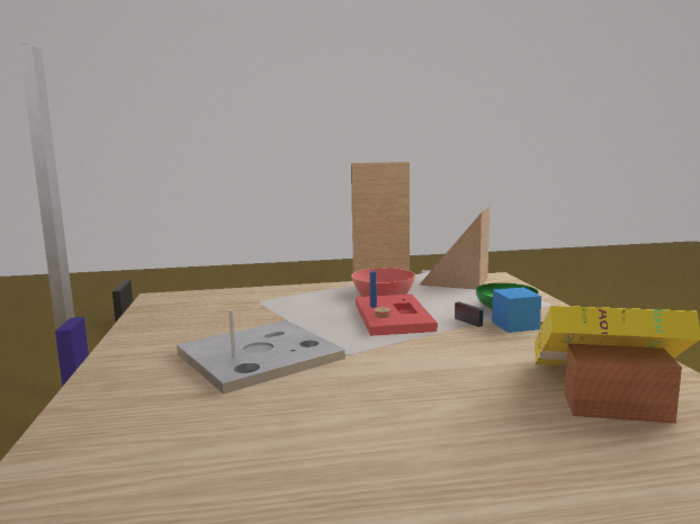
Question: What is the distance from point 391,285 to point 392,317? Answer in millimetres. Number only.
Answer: 129

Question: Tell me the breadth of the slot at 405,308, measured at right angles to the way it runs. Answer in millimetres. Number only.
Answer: 28

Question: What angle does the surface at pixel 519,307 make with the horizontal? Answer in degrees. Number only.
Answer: 90

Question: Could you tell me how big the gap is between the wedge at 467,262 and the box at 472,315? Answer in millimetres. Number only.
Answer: 175

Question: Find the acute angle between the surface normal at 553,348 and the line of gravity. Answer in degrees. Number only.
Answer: 36

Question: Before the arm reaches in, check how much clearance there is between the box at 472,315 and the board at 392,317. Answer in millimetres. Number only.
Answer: 42

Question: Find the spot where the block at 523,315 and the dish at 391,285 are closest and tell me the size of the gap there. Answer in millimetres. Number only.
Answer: 172

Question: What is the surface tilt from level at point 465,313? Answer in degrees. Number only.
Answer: 89

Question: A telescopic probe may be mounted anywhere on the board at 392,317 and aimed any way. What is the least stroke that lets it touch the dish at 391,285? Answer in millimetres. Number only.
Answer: 10

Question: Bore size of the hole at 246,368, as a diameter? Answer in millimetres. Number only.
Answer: 30

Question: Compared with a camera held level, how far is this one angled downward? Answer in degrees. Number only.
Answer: 12

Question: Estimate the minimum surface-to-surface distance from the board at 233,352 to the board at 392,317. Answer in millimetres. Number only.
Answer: 75

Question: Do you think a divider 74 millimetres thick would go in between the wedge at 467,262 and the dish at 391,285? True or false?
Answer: false

